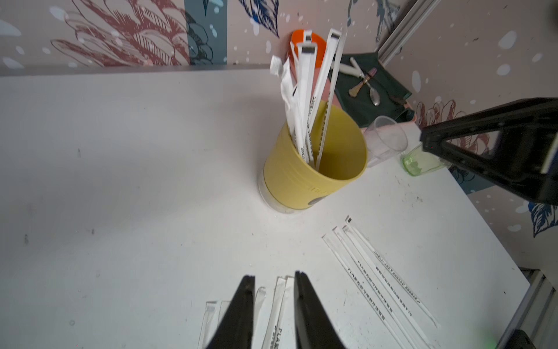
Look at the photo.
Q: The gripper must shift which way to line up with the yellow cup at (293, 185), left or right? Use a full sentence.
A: Aligning the TCP with the yellow cup at (293, 185) requires a shift to the right.
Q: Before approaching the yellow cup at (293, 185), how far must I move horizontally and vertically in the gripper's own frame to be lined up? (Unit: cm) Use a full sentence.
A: The sideways and vertical offset from the gripper's axis to the yellow cup at (293, 185) is 2.3 centimetres right and 4.4 centimetres down.
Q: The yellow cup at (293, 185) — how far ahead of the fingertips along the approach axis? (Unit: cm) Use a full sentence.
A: Depth-wise, along the approach, the yellow cup at (293, 185) lies in front of the fingers by 15.6 centimetres.
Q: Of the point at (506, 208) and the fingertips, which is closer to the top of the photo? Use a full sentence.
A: The point at (506, 208) is closer to the top edge than the fingertips.
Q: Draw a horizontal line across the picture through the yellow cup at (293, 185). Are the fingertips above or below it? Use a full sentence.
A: The fingertips appear below the yellow cup at (293, 185) in the picture.
